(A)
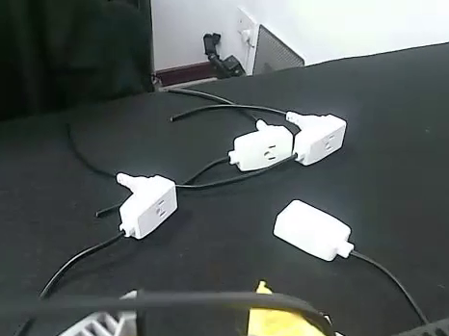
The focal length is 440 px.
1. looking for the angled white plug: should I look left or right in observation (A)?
right
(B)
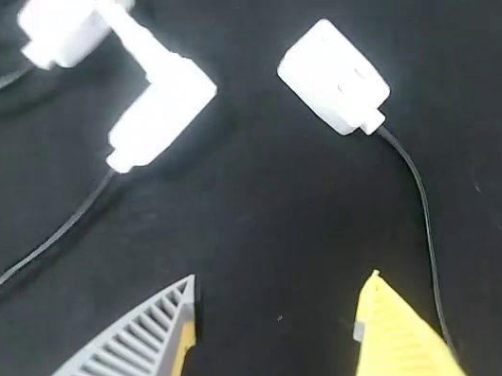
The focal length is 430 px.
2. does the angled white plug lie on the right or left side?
left
